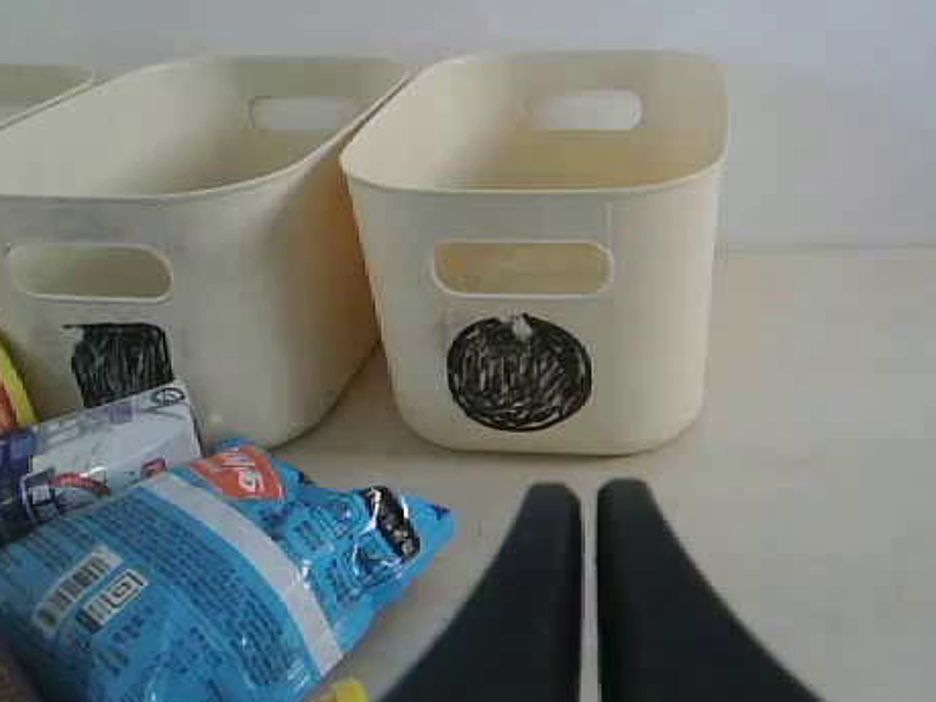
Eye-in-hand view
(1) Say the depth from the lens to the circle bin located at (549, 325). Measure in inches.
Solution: Close to 18 inches.
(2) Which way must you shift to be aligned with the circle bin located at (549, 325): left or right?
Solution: Pretty sure it's left.
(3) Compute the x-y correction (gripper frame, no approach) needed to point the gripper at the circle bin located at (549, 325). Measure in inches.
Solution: It's 1 inch to the left and 4 inches down.
